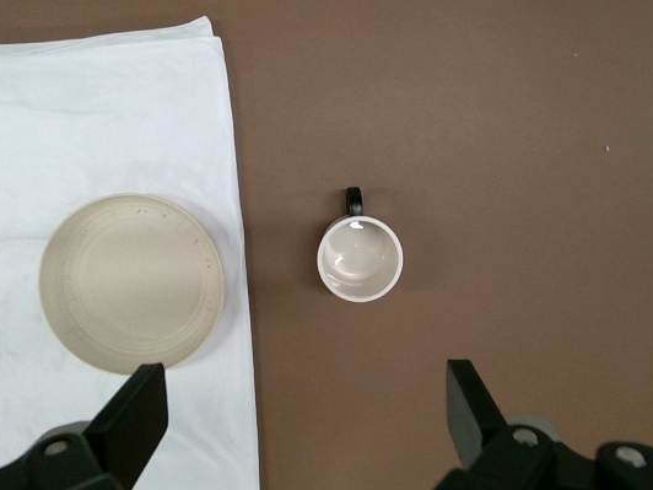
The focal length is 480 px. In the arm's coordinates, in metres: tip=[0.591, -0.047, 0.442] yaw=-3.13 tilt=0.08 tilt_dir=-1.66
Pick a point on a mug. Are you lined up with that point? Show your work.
Mug: at (360, 257)
Where the gripper would land: (323, 237)
Error right in the picture: about 0.046 m
Error up in the picture: about -0.035 m
Picture right, in the arm's axes = (cos(yaw), sin(yaw)) = (cos(-3.13), sin(-3.13)) = (-1.000, -0.012)
Picture up, in the arm's axes = (-sin(yaw), cos(yaw)) = (0.012, -1.000)
Move = error right * picture right + error up * picture up = 0.046 * (-1.000, -0.012) + (-0.035) * (0.012, -1.000) = (-0.046, 0.034) m
Target = tip + move = (0.591, -0.047) + (-0.046, 0.034) = (0.545, -0.013) m
Distance to move = sqrt((-0.046)^2 + 0.034^2) = 0.057 m
Lined up (within 0.02 m)? 0.057 >= 0.02, so no
